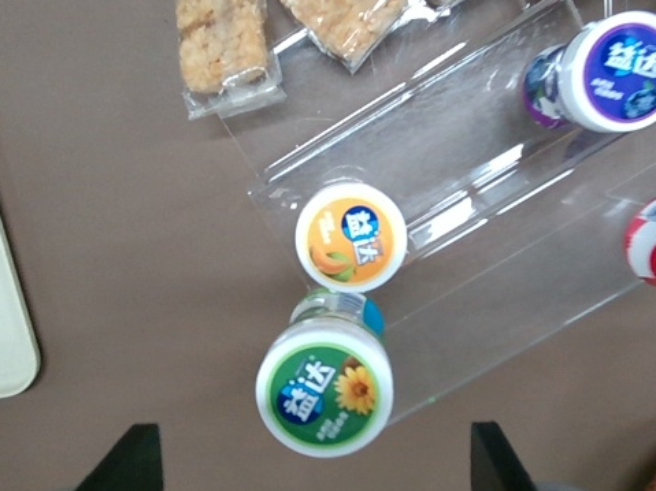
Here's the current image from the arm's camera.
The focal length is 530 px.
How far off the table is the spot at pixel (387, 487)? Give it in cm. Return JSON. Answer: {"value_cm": 0.0}
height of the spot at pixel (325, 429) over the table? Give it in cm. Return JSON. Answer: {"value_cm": 23.0}
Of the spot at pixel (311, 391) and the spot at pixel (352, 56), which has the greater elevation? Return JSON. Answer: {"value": "spot at pixel (311, 391)"}
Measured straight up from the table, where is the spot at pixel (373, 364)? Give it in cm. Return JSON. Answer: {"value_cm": 22.9}
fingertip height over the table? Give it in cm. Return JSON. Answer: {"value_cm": 28.3}
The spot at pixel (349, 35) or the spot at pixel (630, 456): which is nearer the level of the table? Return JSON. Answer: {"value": "spot at pixel (630, 456)"}
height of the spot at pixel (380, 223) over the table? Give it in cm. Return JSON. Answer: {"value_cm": 16.7}
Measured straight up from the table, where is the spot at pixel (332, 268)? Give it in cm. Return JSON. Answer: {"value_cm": 17.0}
